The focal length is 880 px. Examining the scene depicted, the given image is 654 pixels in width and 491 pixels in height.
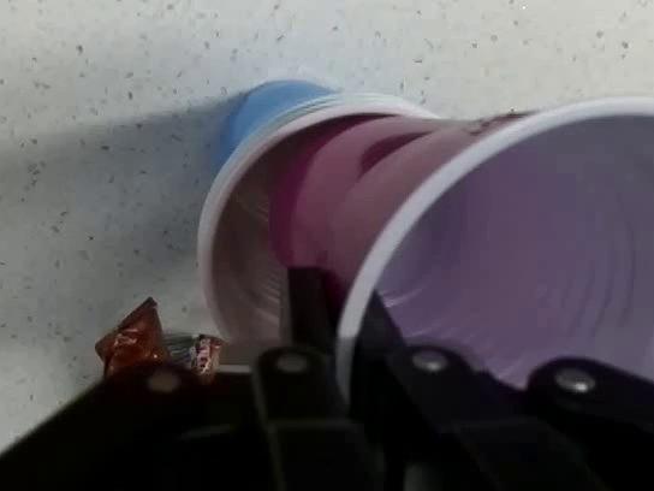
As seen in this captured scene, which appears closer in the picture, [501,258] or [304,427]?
[304,427]

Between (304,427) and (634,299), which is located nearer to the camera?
(304,427)

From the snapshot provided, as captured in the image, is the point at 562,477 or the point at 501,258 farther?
the point at 501,258

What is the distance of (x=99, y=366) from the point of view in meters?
0.403

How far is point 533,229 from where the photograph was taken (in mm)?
247

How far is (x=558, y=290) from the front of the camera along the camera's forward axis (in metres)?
0.239

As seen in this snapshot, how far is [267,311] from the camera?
26.9cm

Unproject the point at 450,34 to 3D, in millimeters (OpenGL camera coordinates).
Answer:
(50, 88, -384)

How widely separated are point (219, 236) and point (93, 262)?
5.52 inches

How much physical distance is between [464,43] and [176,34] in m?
0.121

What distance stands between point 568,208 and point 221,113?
179 millimetres

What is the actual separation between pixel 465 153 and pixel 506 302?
10.6 cm

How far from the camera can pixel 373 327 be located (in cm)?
14.7

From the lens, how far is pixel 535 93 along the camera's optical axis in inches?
15.78

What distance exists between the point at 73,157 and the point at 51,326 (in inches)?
3.22

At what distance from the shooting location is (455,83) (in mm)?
391

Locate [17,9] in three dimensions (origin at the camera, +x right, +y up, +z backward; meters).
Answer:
(-0.124, 0.096, -0.339)

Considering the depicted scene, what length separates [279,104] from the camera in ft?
1.144

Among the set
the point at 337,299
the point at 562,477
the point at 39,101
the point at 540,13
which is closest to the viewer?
the point at 562,477

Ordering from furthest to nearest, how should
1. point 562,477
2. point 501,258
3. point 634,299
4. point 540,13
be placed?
point 540,13 → point 501,258 → point 634,299 → point 562,477

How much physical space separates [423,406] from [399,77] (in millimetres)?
280

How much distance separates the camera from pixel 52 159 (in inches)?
14.31

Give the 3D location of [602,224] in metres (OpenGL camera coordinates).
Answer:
(0.064, 0.005, -0.225)
